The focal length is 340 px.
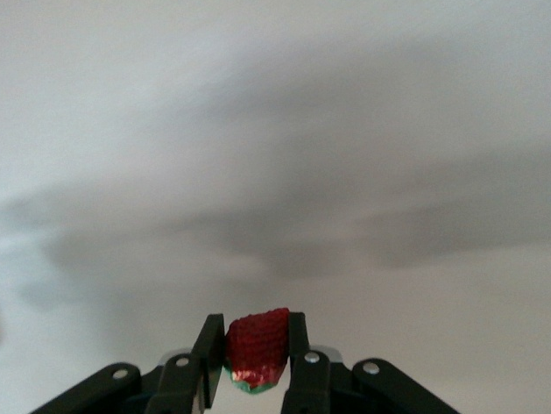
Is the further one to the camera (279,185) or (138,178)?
(138,178)

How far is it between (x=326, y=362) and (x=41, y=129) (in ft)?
0.937

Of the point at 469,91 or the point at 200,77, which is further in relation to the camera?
the point at 200,77

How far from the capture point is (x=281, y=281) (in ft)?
0.830

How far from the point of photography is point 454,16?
14.6cm

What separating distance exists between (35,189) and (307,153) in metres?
0.267

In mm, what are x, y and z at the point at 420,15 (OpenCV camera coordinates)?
(65, -86, 150)

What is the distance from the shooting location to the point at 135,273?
314mm

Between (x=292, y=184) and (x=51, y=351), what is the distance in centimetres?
43.9

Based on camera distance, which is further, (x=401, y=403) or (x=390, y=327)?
(x=390, y=327)

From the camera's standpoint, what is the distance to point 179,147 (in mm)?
232

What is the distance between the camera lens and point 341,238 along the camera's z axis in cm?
21.8

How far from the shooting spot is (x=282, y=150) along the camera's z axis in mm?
205

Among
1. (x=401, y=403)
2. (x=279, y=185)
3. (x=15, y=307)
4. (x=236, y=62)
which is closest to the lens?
(x=401, y=403)

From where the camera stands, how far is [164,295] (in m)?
0.313

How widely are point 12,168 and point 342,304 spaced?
31.6 cm

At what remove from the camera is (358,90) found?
6.86 inches

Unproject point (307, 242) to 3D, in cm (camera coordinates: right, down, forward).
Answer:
(2.1, 2.4, 22.9)

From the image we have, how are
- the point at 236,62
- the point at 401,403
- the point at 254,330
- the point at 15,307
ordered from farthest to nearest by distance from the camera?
the point at 15,307
the point at 236,62
the point at 254,330
the point at 401,403

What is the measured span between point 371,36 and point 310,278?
0.157 m

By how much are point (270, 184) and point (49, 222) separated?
244 millimetres

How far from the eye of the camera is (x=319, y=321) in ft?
0.842

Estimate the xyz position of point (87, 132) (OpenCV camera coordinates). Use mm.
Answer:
(-143, -57, 257)
